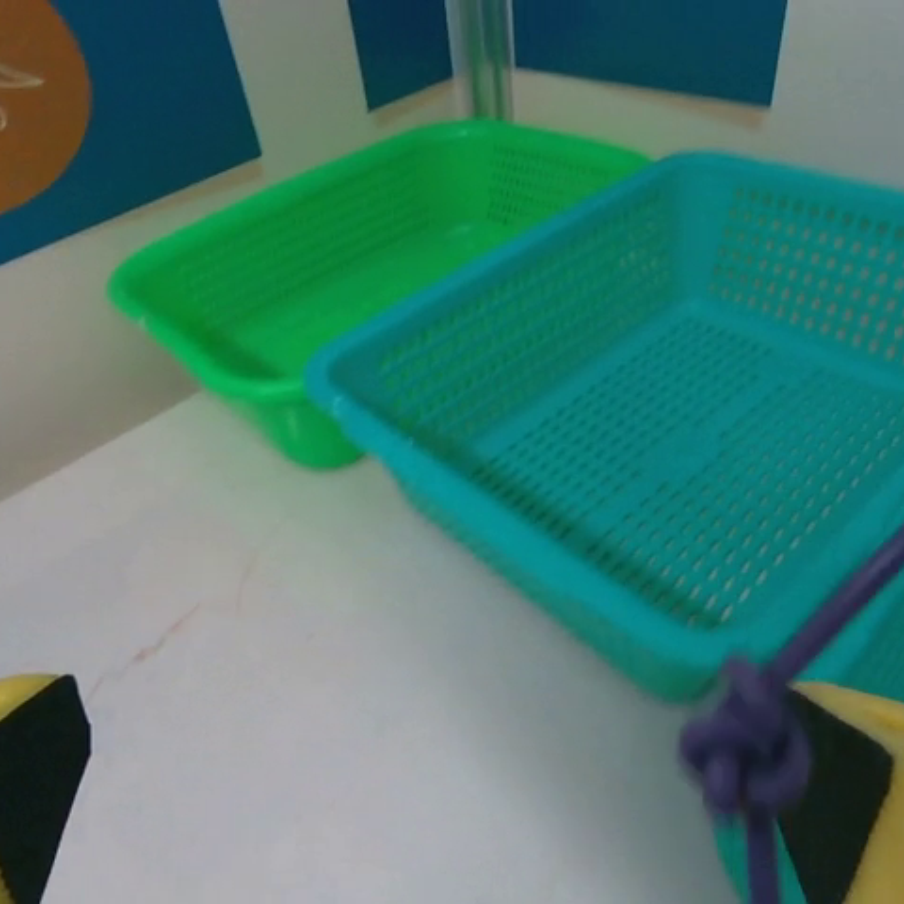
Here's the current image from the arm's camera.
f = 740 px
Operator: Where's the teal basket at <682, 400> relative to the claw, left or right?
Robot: right
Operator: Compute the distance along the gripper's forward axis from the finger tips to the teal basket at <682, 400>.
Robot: ~37.2 centimeters
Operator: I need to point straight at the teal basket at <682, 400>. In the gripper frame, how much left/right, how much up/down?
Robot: right by 16.8 centimeters, then down by 11.1 centimeters
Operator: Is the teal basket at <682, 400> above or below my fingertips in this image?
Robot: above
